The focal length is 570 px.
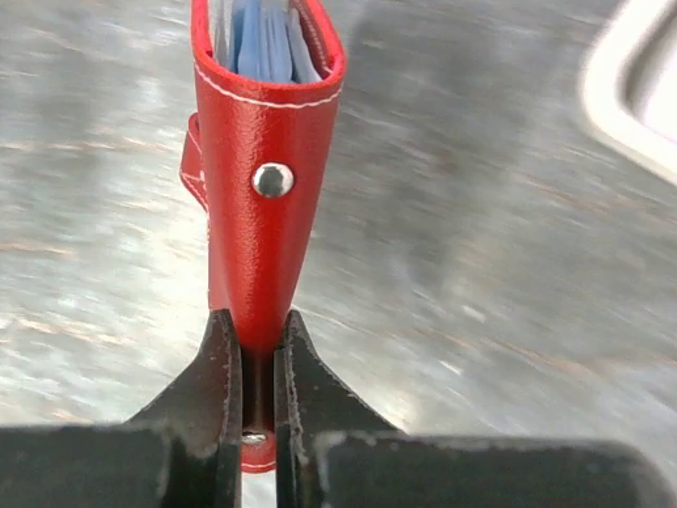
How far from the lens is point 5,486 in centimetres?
3.0

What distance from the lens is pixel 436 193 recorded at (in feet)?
0.720

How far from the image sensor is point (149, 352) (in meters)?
0.250

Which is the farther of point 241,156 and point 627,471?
point 241,156

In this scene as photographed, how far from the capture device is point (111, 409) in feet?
0.851

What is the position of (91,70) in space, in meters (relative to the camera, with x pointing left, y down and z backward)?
(0.105, -0.078, -0.229)

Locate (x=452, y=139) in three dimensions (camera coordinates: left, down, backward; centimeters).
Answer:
(-4.1, -4.2, -21.5)

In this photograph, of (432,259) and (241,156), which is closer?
(241,156)

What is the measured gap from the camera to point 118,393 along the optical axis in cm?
25.7

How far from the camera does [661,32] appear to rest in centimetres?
20.0

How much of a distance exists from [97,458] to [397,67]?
202mm

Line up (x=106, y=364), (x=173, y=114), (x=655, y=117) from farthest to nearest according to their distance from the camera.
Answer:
(x=106, y=364) → (x=173, y=114) → (x=655, y=117)

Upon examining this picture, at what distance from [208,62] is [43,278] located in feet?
0.677

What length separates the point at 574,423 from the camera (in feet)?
0.751

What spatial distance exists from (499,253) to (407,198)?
1.56 inches

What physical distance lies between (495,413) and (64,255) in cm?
19.8

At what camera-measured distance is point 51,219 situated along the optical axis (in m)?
0.245

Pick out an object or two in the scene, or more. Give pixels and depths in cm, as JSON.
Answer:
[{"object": "red card holder", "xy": [266, 114], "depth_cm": 8.6}, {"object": "metal stud", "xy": [271, 178], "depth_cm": 9.2}]
